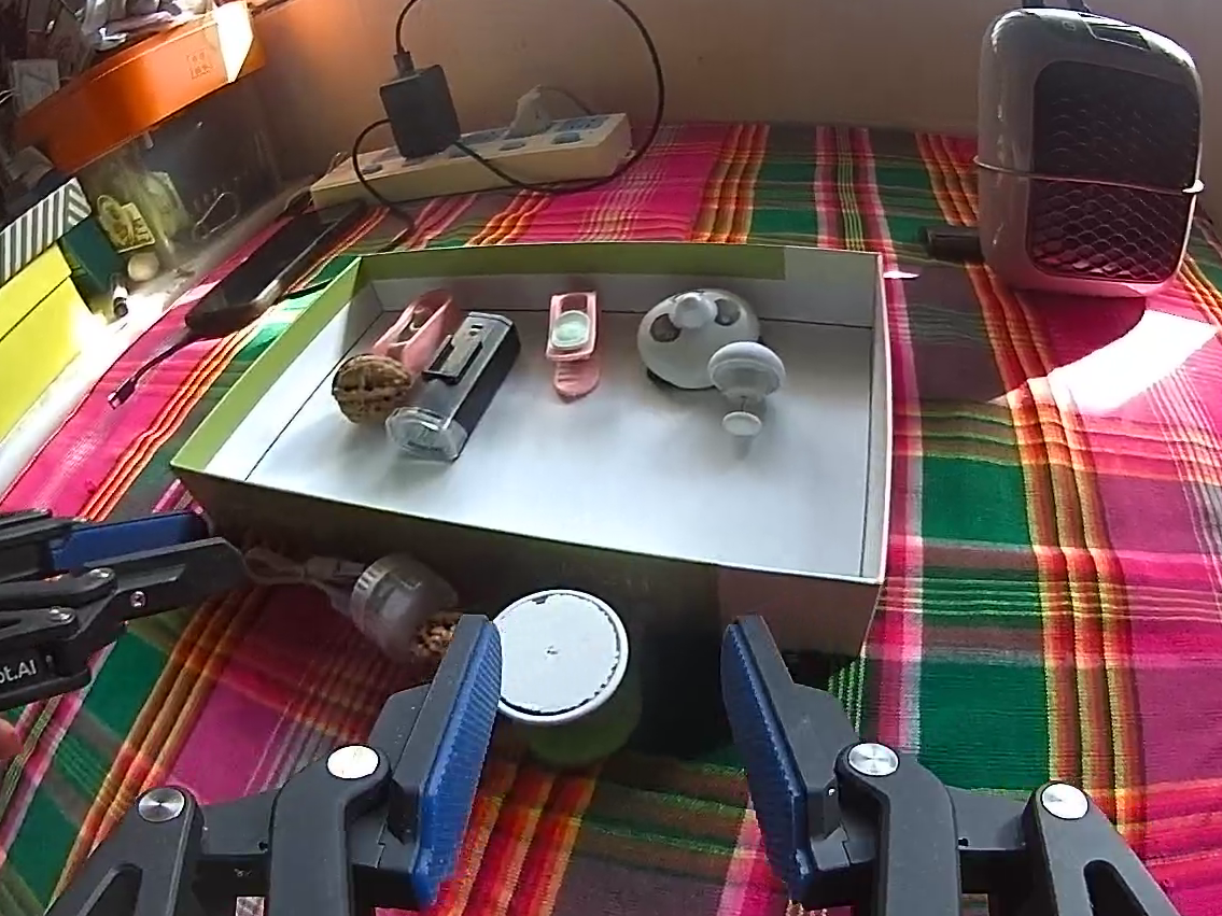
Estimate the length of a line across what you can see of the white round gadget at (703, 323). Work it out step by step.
True size ≈ 4.3 cm
Endpoints: (653, 374), (734, 293)
Apparent size = √((734 - 653)² + (374 - 293)²) = 115 px
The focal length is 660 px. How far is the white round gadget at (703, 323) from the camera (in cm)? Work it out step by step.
Distance = focal length · true size / apparent size = 660 · 4.3 / 115 = 24.7 cm
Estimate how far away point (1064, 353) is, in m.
0.225
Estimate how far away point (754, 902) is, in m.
0.121
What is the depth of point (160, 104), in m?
0.400
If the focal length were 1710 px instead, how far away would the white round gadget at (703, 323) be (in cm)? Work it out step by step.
Distance = focal length · true size / apparent size = 1710 · 4.3 / 115 = 63.9 cm
